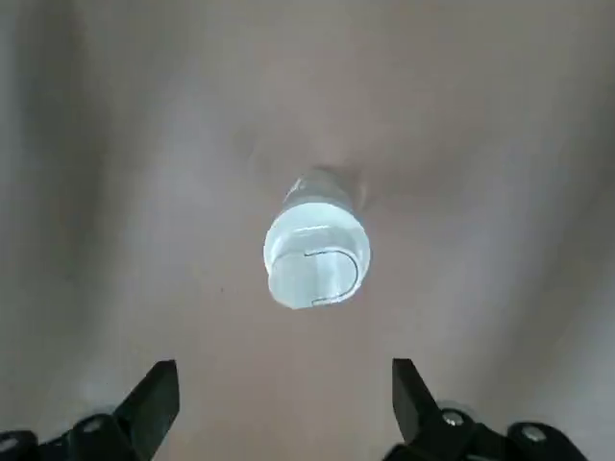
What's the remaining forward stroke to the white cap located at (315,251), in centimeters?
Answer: Along where the gripper points, the separation between its tips and the white cap located at (315,251) is 2.7 centimeters.
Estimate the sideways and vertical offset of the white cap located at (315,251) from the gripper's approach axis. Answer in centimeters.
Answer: To line the gripper up with the white cap located at (315,251) in its own frame, it should move 1.2 centimeters right and 4.3 centimeters up.
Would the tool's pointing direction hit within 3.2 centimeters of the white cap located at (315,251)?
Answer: no
